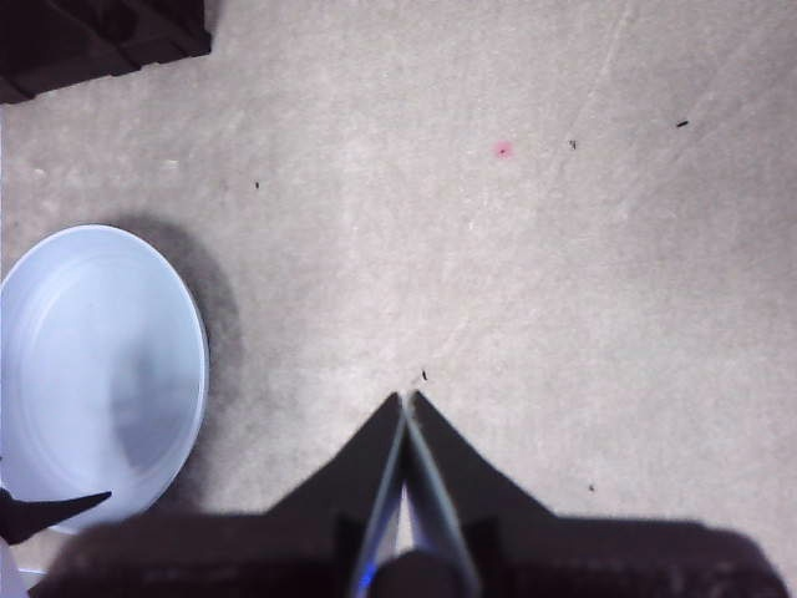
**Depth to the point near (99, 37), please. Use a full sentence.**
The point near (99, 37) is at a depth of 368 millimetres.

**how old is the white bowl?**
Can't tell from a photo.

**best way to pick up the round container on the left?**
Pinch its rim with one finger inside and one outside, and squeeze gently so it doesn't bend or tip.

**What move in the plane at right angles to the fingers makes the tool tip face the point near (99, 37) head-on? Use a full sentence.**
In the wrist camera view, aligning the jaws with the point near (99, 37) takes a move of 202 millimetres to the left and 97 millimetres up.

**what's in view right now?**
A pointed dark gripper over a pale beige surface with a few dark specks and a small pink spot, a round white container at left and part of a black object in the top left corner.

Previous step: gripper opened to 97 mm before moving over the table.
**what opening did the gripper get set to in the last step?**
It was opened to 97 mm.

